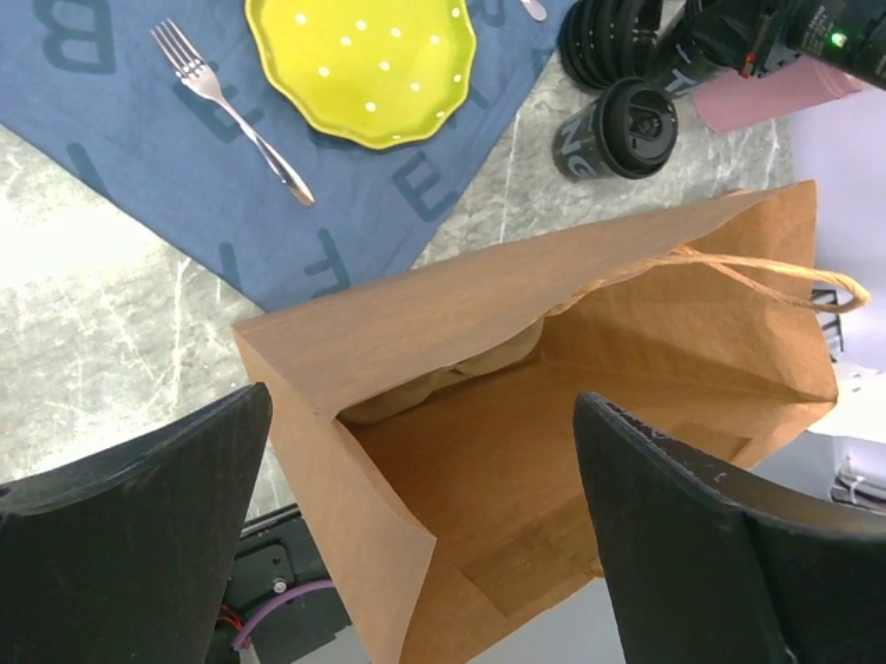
axial distance tip to the brown paper bag at column 445, row 508 = 34 mm.
fingertip-to-fork at column 195, row 75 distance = 391 mm.
the blue placemat at column 90, row 93 forward offset from fingertips along the gripper's axis = 298 mm.
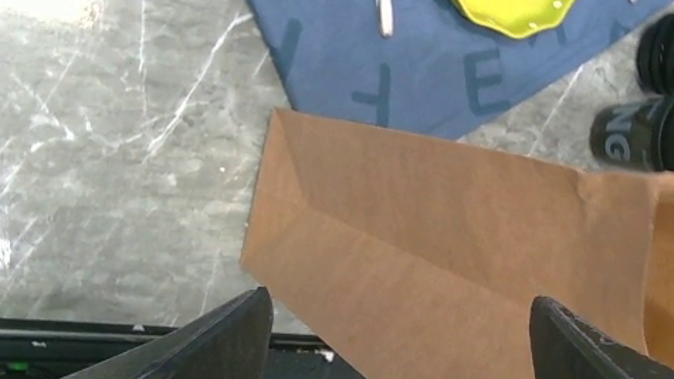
axial distance tip to the blue lettered cloth at column 446, row 74 = 330 mm.
fingertip-to-brown paper bag at column 409, row 244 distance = 119 mm.
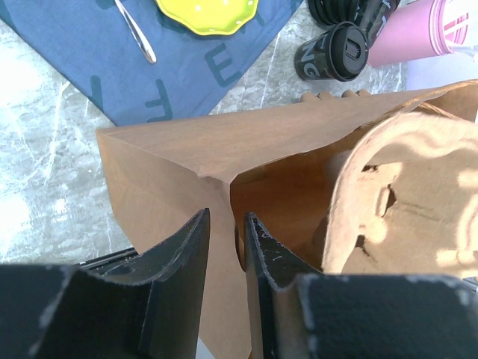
axial distance tip to the brown paper bag at column 255, row 161 = 27 mm.
fingertip-to-spoon at column 142, row 41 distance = 322 mm.
